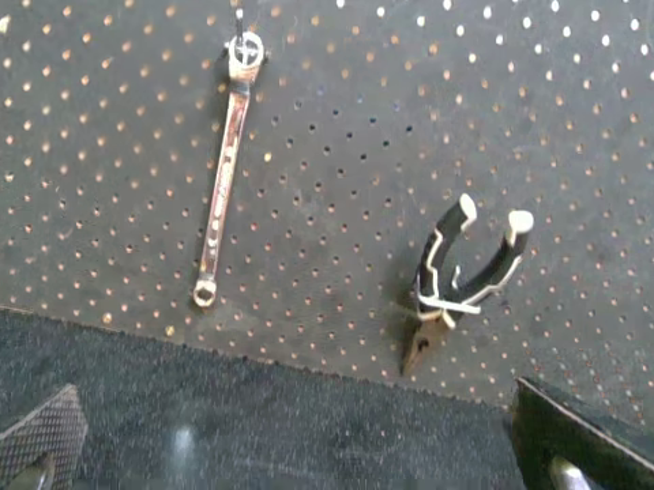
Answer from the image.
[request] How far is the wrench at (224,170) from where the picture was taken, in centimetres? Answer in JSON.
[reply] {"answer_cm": 30.6}
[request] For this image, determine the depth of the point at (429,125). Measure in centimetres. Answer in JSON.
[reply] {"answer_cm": 30.7}
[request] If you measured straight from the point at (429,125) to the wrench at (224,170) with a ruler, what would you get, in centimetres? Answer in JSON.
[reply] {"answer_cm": 14.4}
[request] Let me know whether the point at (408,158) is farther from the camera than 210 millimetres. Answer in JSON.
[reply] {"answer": true}
